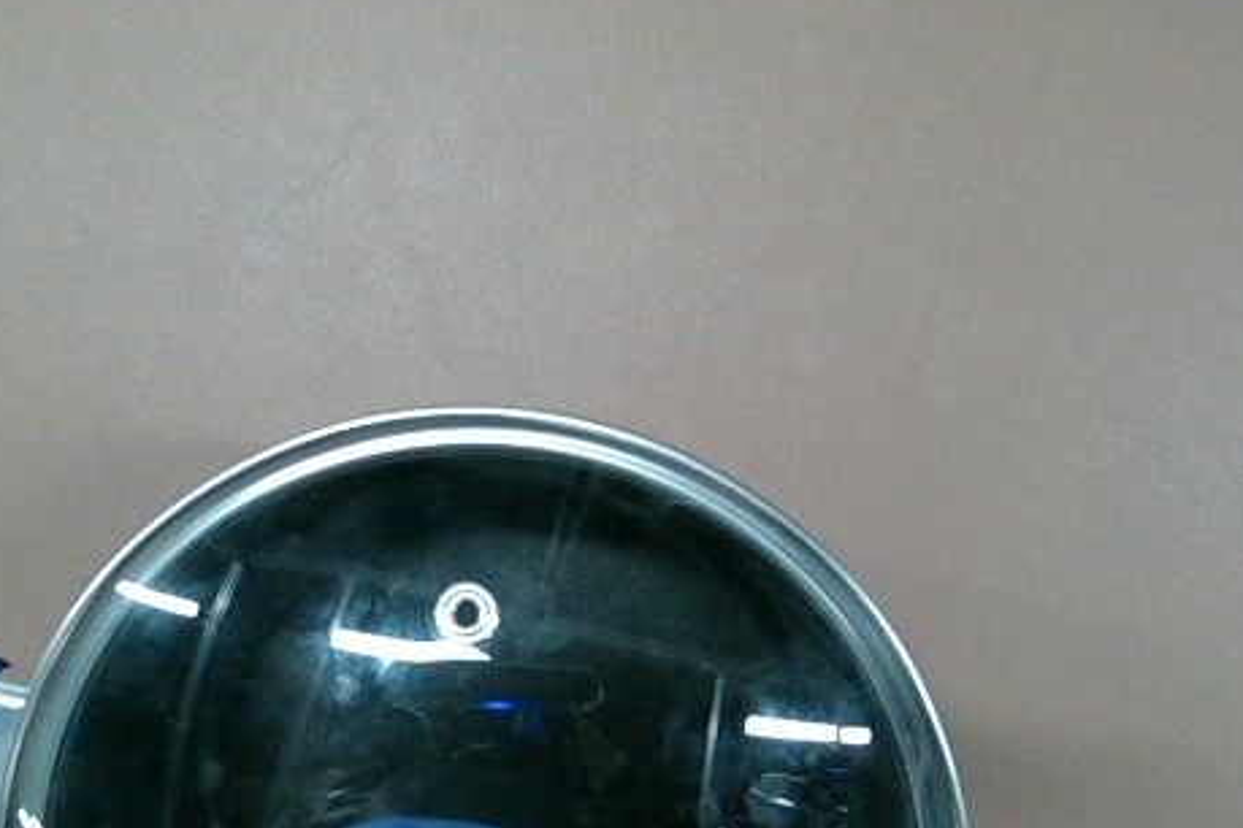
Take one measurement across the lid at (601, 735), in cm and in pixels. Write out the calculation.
True size ≈ 15.3 cm
Edges: (36, 685), (947, 767)
Size in the image = sqrt((947 - 36)^2 + (767 - 685)^2) = 915 px
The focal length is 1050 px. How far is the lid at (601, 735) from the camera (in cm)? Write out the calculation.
Distance from the camera = focal length * true size / size in the image = 1050 * 15.3 / 915 = 17.6 cm
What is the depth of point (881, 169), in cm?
25.2
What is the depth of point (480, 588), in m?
0.177
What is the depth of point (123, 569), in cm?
17.6
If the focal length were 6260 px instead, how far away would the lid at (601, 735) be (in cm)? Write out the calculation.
Distance from the camera = focal length * true size / size in the image = 6260 * 15.3 / 915 = 104.7 cm
